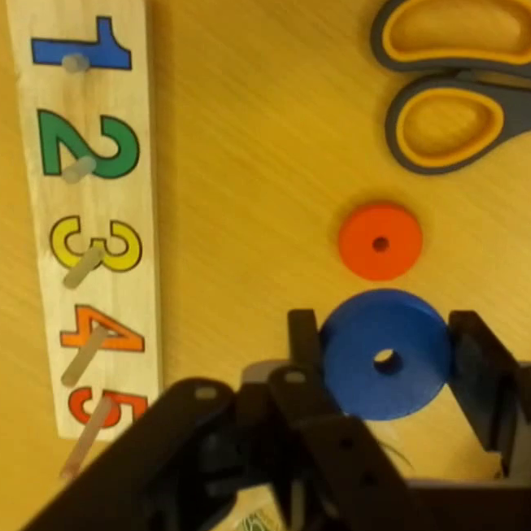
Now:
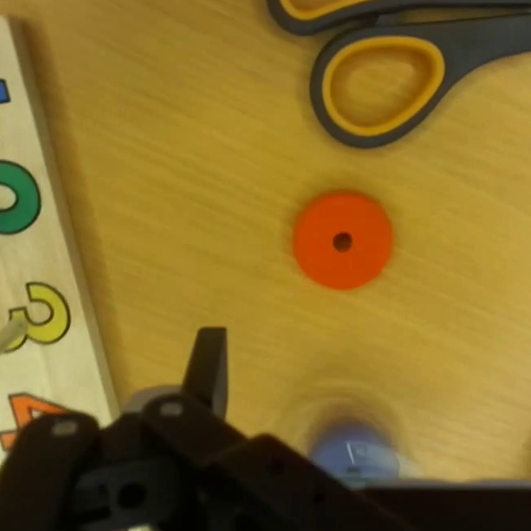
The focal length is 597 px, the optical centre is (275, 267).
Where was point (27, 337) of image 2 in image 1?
[101, 262]
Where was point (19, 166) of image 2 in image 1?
[126, 125]
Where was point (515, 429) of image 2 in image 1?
hidden
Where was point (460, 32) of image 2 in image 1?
[524, 99]
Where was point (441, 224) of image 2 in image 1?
[462, 245]
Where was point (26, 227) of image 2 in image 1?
[121, 175]
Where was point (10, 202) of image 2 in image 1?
[113, 152]
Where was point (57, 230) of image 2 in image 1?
[147, 184]
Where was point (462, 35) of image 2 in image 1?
[524, 102]
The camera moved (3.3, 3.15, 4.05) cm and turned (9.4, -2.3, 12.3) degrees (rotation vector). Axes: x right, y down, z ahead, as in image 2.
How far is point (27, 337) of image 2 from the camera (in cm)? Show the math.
In image 1: (101, 262)
Lens distortion: small
Corrected for the turn = (101, 262) rotated by (-9.4, 2.3, -12.3) degrees = (137, 395)
Parallax in x = 137 - 27 = 110 px
Pixels from centre = 137 - 275 = -138 px
Depth = (focal length * move right - pixels from centre * move ahead) / parallax = (597 * 3.3 - (-138) * 4.05) / 110 = (1970.1 - (-558.9)) / 110 = 2529 / 110 = 23.0 cm
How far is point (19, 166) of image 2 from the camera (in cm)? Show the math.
In image 1: (126, 125)
Lens distortion: small
Corrected for the turn = (126, 125) rotated by (-9.4, 2.3, -12.3) degrees = (138, 257)
Parallax in x = 138 - 19 = 119 px
Pixels from centre = 138 - 275 = -137 px
Depth = (focal length * move right - pixels from centre * move ahead) / parallax = (597 * 3.3 - (-137) * 4.05) / 119 = (1970.1 - (-554.85)) / 119 = 2524.95 / 119 = 21.2 cm
